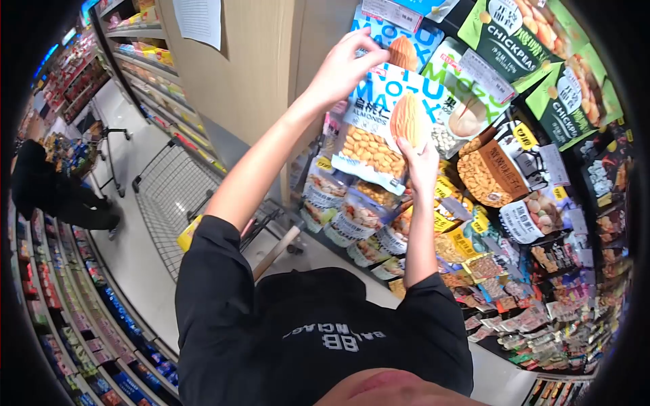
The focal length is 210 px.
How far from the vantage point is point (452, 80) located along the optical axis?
26.6 centimetres

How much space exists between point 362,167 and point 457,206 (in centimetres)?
28.1

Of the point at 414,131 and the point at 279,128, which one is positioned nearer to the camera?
the point at 279,128

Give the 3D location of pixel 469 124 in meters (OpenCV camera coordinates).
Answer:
(0.292, -0.176, 0.317)

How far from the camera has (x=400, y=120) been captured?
33.1 cm

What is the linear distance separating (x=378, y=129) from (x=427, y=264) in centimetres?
28.5

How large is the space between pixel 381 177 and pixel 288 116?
24.9 centimetres

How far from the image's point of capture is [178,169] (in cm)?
97.4

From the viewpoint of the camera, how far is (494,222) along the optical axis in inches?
20.37

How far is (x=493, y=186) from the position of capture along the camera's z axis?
14.54 inches

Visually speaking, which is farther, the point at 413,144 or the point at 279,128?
the point at 413,144

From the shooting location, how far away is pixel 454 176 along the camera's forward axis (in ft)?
1.749

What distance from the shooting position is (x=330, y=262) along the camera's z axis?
161.0 centimetres

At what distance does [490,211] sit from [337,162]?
53.2 centimetres

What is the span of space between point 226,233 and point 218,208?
1.51 inches

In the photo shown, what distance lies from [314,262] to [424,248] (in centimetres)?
125.1

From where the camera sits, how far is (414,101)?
306 mm

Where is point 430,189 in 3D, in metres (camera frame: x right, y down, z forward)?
(0.191, -0.041, 0.340)

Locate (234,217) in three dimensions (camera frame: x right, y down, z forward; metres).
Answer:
(-0.128, 0.008, 0.276)

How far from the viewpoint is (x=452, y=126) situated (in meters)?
0.342
